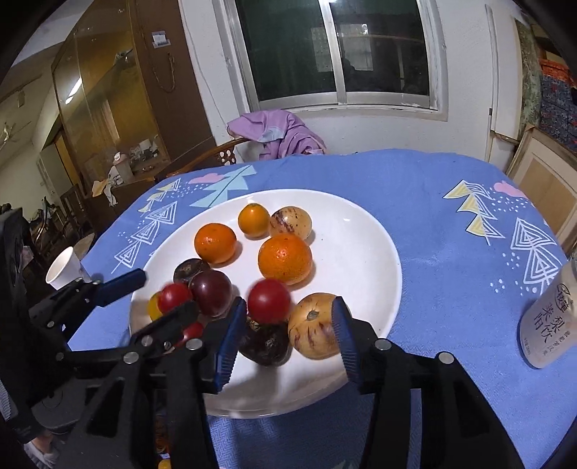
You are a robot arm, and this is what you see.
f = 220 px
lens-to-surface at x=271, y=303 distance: 14 cm
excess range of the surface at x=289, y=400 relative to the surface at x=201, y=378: 4 cm
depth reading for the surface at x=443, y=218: 23 cm
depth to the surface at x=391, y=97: 93 cm
